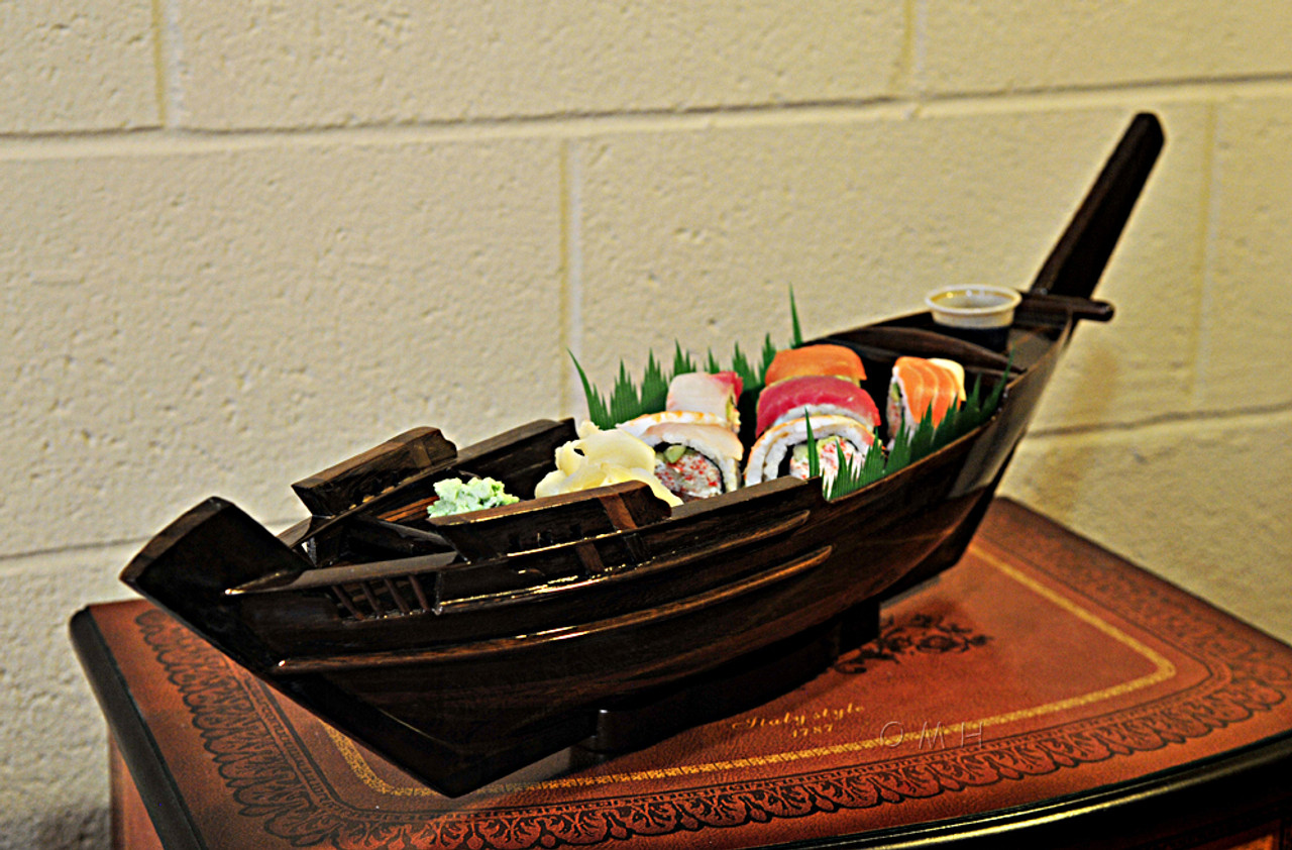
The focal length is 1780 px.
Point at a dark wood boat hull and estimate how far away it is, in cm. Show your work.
Location: (604, 573)
Opposite edges: (247, 666), (1107, 310)
Apparent span = sqrt((1107 - 247)^2 + (666 - 310)^2) = 931 px
Actual span ≈ 39.0 cm
Distance = focal length * actual span / apparent span = 1780 * 39.0 / 931 = 74.6 cm
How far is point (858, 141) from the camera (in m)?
1.16
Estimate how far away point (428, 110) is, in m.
1.06
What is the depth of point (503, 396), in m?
1.13
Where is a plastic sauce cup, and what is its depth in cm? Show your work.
Location: (976, 313)
Opposite edges: (924, 301), (1013, 320)
Apparent span = sqrt((1013 - 924)^2 + (320 - 301)^2) = 91 px
Actual span ≈ 4.8 cm
Distance = focal length * actual span / apparent span = 1780 * 4.8 / 91 = 93.9 cm
